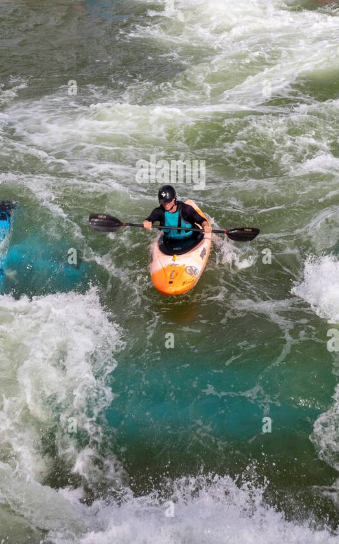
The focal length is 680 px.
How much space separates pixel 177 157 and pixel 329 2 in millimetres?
11799

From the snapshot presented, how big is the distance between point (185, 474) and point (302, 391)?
186cm

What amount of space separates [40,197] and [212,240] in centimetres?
325

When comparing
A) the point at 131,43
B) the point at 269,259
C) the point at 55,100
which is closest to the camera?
the point at 269,259

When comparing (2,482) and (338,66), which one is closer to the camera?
(2,482)

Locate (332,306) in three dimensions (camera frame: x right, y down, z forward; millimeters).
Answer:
(2257, 469, 9523)

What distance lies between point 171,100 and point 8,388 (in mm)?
8998

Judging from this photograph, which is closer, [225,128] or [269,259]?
[269,259]

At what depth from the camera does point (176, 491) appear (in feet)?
24.1

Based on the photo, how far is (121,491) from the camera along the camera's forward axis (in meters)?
7.37

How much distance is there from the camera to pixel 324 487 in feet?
24.2

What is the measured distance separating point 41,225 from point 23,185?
138 centimetres

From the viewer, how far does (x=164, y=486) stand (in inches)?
291

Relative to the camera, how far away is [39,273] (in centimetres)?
1029

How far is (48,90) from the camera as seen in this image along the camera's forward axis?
53.1ft

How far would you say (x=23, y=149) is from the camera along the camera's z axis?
13.5 m

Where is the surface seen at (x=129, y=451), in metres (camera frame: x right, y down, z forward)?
(-0.45, 1.98, 7.78)

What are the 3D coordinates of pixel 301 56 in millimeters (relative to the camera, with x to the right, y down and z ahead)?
(3542, -5773, 17798)

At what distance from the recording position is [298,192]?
12.0 m

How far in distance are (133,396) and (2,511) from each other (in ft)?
6.39

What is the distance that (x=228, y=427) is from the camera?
8009 mm

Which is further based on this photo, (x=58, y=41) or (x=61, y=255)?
(x=58, y=41)

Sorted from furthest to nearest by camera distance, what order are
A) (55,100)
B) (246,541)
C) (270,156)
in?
(55,100) → (270,156) → (246,541)
